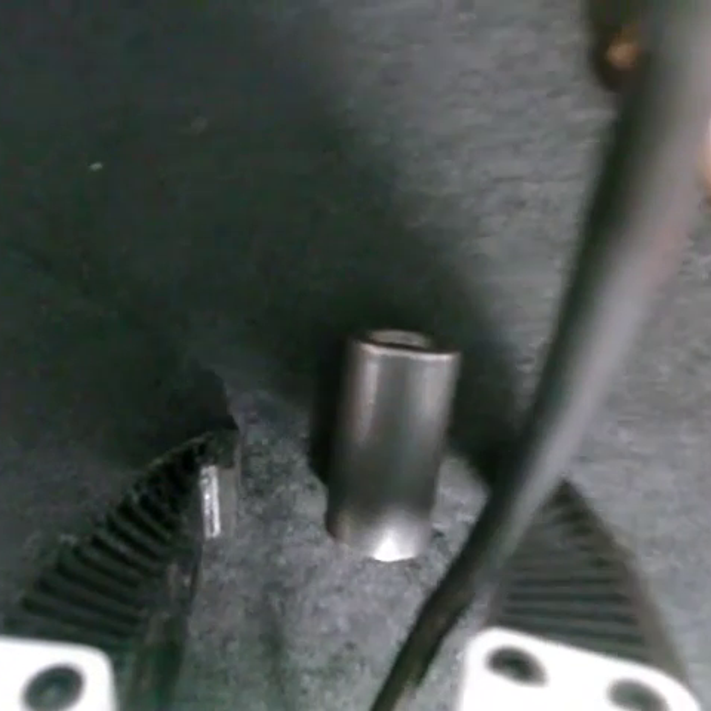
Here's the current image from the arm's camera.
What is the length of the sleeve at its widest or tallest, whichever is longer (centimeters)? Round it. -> 3 centimeters
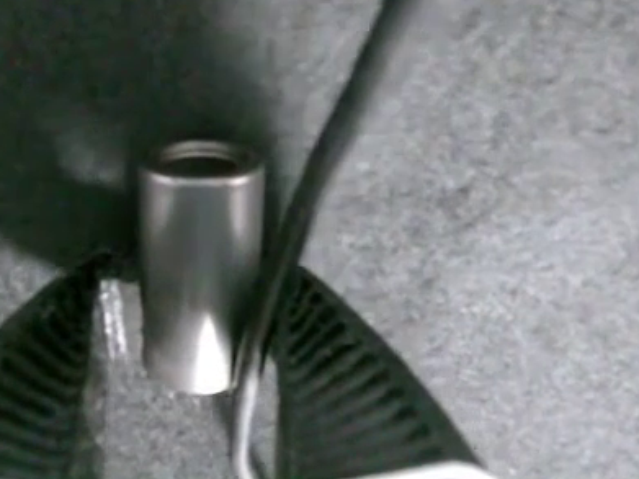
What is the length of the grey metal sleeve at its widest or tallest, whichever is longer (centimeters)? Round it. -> 4 centimeters
